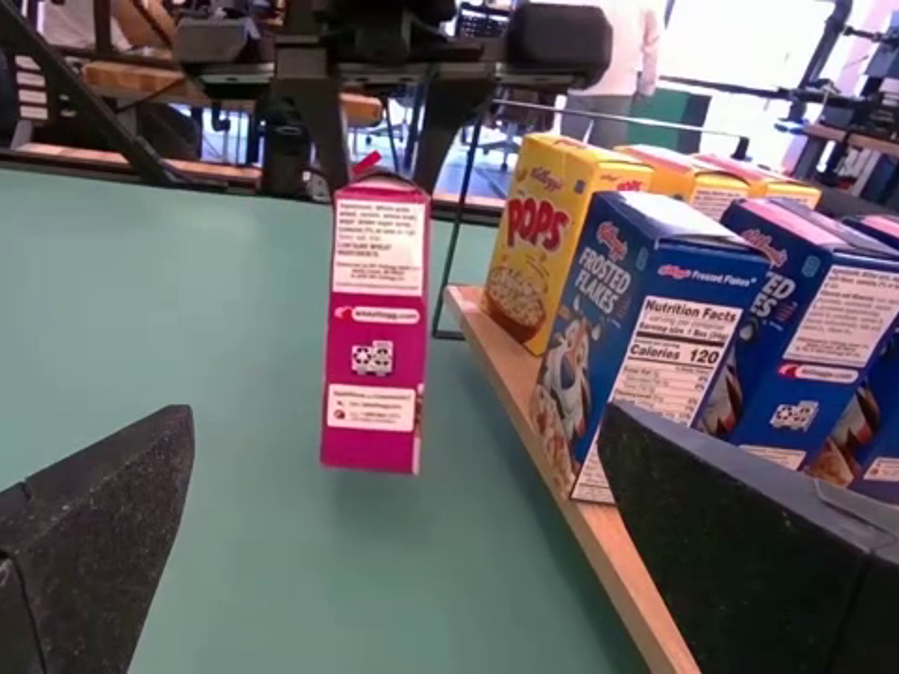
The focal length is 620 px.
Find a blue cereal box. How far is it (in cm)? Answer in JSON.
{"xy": [667, 274], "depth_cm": 22.6}
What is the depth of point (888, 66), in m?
3.04
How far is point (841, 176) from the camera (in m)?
3.26
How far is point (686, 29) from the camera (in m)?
3.48
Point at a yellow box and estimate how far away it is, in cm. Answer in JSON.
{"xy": [568, 169], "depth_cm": 35.5}
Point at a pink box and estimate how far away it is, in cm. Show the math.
Position in the image: (377, 343)
Opposite edges: (369, 469), (386, 175)
Size in pixels = sqrt((386 - 369)**2 + (469 - 175)**2) = 294 px
Actual size ~ 12.5 cm
Distance from the camera = focal length * actual size / size in pixels = 620 * 12.5 / 294 = 26.4 cm
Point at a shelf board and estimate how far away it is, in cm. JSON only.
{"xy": [510, 366], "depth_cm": 38.3}
